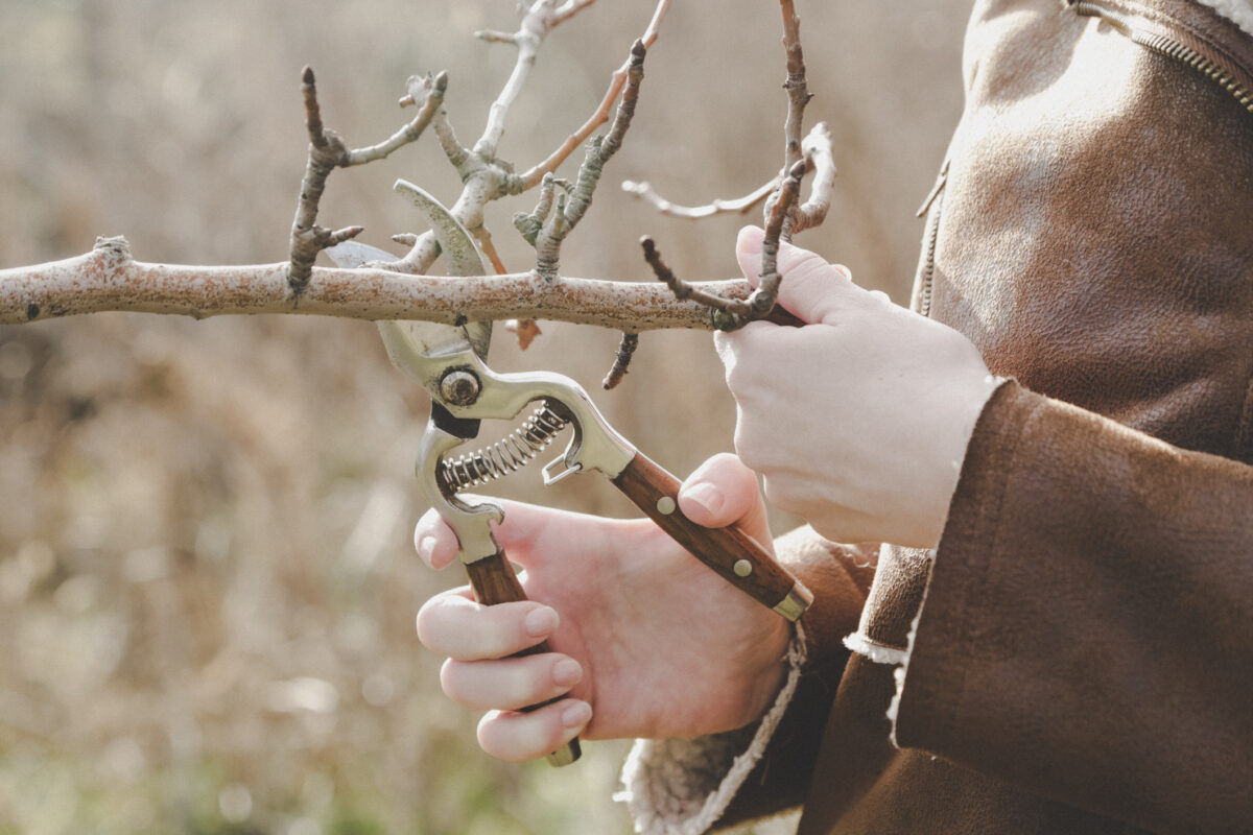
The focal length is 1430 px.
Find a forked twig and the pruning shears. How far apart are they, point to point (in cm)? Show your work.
Forked twig: at (332, 159), depth ≈ 36.7 cm
Pruning shears: at (552, 411), depth ≈ 47.0 cm
Offset in the image plane ≈ 8.2 cm
Depth offset = 47.0 - 36.7 = 10.3 cm
Total distance = √(offset in the image plane² + depth offset²) = √(8.2² + 10.3²) = 13.2 cm
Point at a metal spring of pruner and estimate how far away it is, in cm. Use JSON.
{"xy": [505, 452], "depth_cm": 46.8}
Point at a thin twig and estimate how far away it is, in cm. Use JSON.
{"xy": [588, 173], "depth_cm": 40.9}
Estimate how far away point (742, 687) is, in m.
0.54
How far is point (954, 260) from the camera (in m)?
0.48
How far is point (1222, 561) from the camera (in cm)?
37.8
